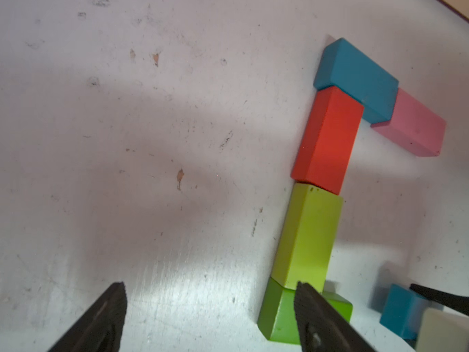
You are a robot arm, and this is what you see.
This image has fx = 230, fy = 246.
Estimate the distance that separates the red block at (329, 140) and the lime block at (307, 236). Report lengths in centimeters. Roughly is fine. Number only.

6

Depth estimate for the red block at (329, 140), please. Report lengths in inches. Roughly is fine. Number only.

6

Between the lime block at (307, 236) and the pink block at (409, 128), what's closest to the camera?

lime block

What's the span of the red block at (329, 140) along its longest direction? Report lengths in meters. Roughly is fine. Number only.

0.06

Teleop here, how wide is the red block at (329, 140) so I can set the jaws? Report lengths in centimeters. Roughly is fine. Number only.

3

